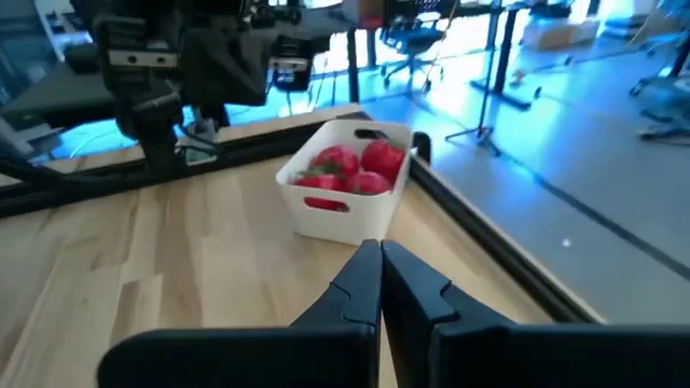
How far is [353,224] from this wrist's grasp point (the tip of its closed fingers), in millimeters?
309

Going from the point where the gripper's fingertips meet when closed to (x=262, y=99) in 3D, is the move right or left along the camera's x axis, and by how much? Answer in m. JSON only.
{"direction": "left", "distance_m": 0.077}

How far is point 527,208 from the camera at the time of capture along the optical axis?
183.3 centimetres

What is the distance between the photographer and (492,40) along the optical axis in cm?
347.5

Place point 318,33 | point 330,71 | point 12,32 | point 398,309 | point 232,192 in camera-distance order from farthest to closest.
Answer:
point 330,71, point 12,32, point 318,33, point 232,192, point 398,309

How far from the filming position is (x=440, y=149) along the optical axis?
239.8 cm

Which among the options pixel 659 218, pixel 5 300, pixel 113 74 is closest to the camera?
pixel 113 74

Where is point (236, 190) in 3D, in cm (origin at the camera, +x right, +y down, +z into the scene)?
(-18.2, -0.6, 55.3)

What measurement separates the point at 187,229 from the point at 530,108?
9.986 feet

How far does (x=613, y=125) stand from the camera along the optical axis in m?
2.546

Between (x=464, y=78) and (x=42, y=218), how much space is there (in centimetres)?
368.6

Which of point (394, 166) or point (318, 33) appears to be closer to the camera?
point (394, 166)

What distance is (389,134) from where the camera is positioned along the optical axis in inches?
21.43

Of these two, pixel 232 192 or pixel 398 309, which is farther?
pixel 232 192

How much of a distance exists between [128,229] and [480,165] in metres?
2.072

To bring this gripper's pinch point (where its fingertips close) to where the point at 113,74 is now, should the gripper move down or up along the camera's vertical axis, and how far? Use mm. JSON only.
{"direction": "up", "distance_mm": 111}

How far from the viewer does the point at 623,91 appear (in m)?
3.058

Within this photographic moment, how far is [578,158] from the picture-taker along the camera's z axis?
87.20 inches

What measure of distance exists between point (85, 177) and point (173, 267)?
10.75 inches

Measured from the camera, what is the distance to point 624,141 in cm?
235.2

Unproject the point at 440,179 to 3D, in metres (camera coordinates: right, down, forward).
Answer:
(0.130, -0.022, 0.513)

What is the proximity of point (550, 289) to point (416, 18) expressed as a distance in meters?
2.206

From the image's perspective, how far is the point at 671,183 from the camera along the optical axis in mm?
1951

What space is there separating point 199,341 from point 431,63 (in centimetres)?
394.1

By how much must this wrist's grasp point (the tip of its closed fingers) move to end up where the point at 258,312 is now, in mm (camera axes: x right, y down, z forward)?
(-107, 103, 251)

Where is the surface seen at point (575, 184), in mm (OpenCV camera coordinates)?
(1282, -54, 1992)

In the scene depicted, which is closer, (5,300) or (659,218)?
(5,300)
